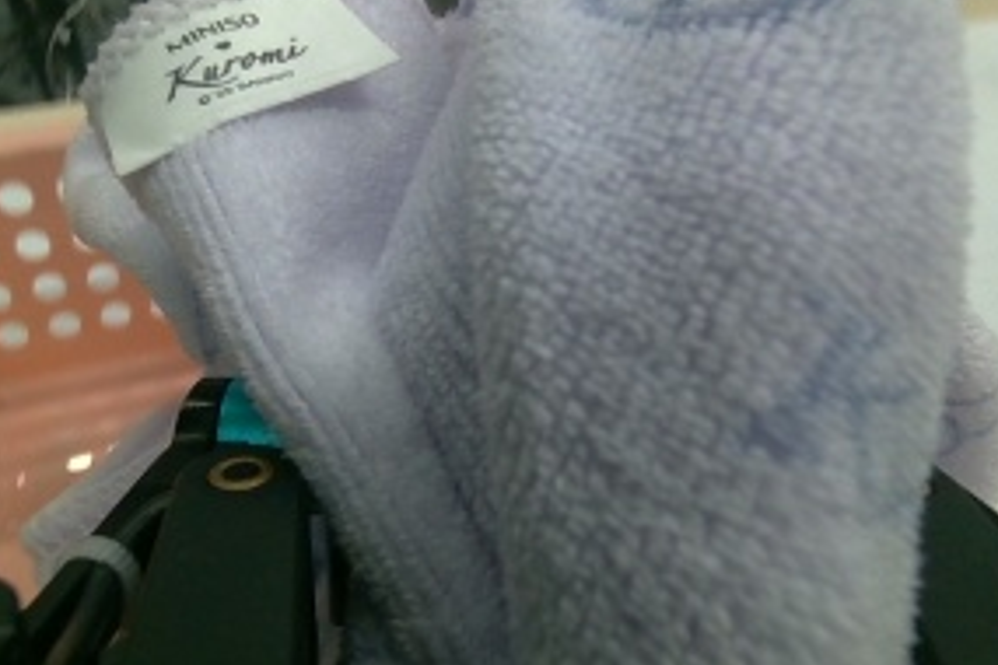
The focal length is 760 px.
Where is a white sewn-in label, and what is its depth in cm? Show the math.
Position in the image: (278, 43)
Opposite edges: (95, 120), (350, 14)
Size in pixels = sqrt((350 - 95)^2 + (120 - 14)^2) = 276 px
Real size ≈ 3.3 cm
Distance = focal length * real size / size in pixels = 760 * 3.3 / 276 = 9.1 cm
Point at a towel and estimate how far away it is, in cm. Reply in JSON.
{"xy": [562, 264], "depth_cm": 6.1}
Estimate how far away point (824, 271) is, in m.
0.054
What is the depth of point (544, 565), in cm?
6.0
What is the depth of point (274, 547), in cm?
6.6
